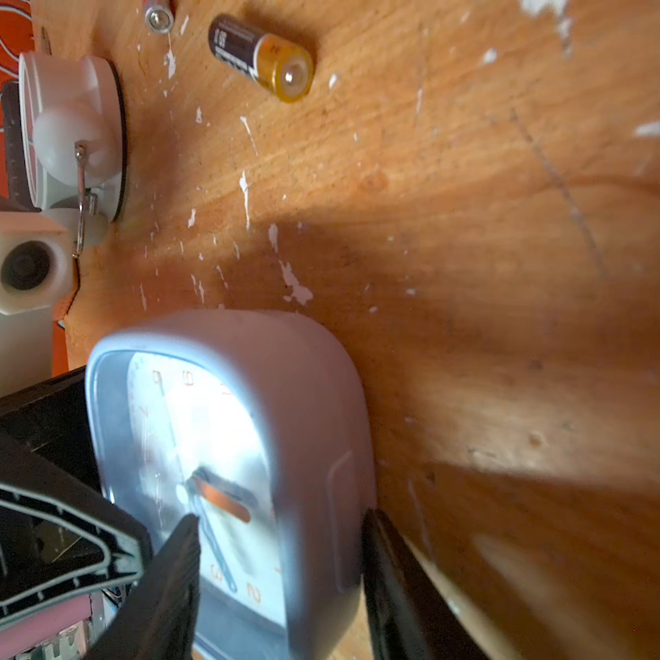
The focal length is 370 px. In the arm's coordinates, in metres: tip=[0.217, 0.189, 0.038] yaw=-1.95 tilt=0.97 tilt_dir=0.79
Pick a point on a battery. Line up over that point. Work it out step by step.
Battery: at (254, 51)
Spot straight below the gripper: (361, 494)
Offset right in the image ≈ -0.033 m
Offset up in the image ≈ 0.123 m
Image right, in the arm's axes = (cos(yaw), sin(yaw)) = (cos(-1.95), sin(-1.95)) = (-0.370, -0.929)
Image up, in the arm's axes = (-sin(yaw), cos(yaw)) = (0.929, -0.370)
Move = offset right × image right + offset up × image up = -0.033 × (-0.370, -0.929) + 0.123 × (0.929, -0.370) = (0.126, -0.015) m
New position = tip + move = (0.217, 0.189) + (0.126, -0.015) = (0.343, 0.174) m
Length of the move = √(0.126² + (-0.015)²) = 0.127 m
Lined up already (within 0.02 m)? 0.127 ≥ 0.02, so no
